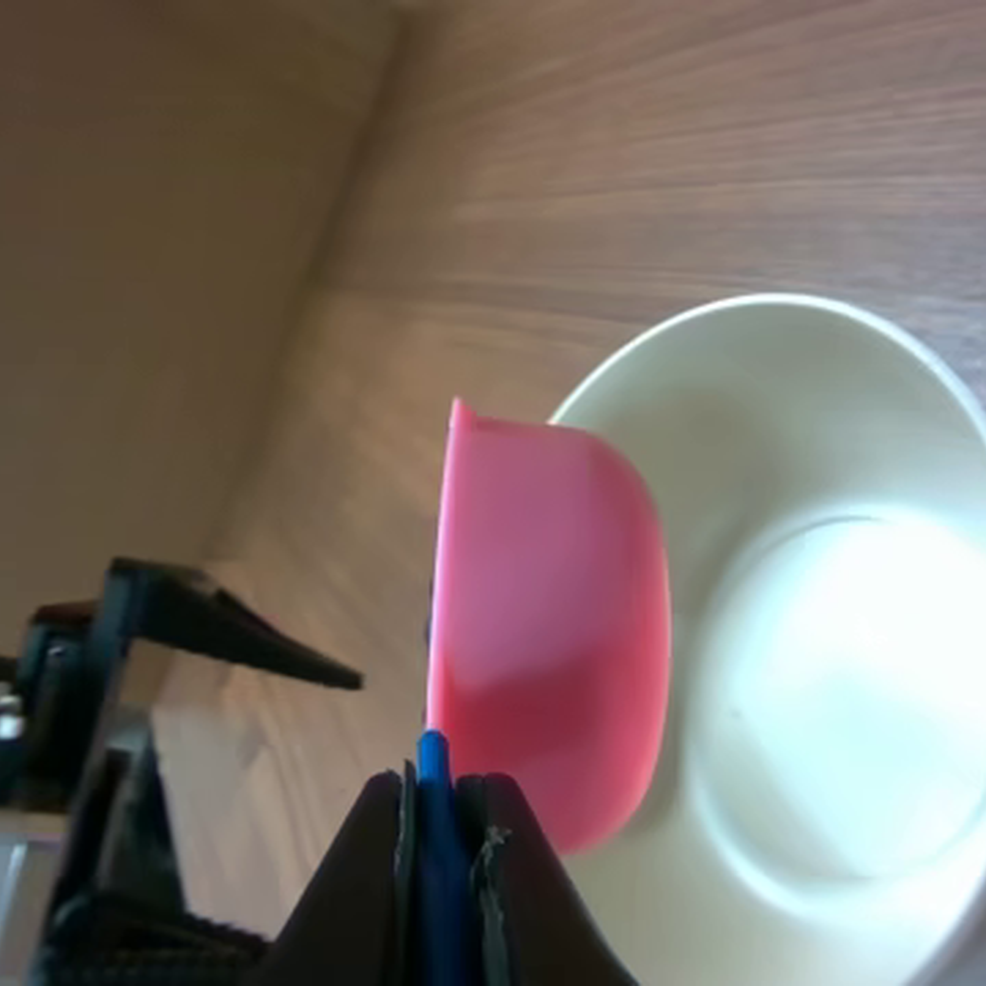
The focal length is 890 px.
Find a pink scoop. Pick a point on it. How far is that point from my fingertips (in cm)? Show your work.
Where the fingertips would meet: at (443, 818), depth ≈ 9.5 cm
Pink scoop: at (549, 606), depth ≈ 12.6 cm
Ahead = object depth - fingertip depth = 12.6 - 9.5 = 3.1 cm
Right of the fingertips ≈ 1.5 cm
Down from the fingertips ≈ -1.9 cm
Distance = sqrt(ahead^2 + right^2 + down^2) = sqrt(3.1^2 + 1.5^2 + (-1.9)^2) = 3.9 cm
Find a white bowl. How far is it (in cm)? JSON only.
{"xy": [803, 864], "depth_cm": 23.0}
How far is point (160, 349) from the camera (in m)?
0.864
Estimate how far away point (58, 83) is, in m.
0.760
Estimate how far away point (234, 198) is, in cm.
84.5
